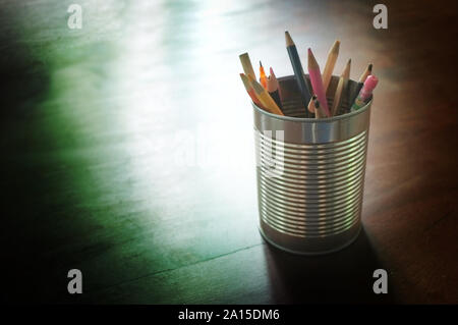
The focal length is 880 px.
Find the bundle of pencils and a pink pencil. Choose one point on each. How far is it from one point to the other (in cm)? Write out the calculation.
Bundle of pencils: pixel (310, 90), depth: about 58.4 cm
Pink pencil: pixel (318, 83), depth: about 55.8 cm
Offset in the image plane: about 0.3 cm
Depth offset = 58.4 - 55.8 = 2.6 cm
Distance = sqrt(offset in the image plane^2 + depth offset^2) = sqrt(0.3^2 + 2.6^2) = 2.6 cm
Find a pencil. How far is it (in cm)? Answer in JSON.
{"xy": [298, 71], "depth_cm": 56.6}
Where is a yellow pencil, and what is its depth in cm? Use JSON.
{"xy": [341, 88], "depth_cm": 56.7}
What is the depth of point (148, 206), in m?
0.648
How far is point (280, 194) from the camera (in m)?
0.574
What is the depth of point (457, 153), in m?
0.682
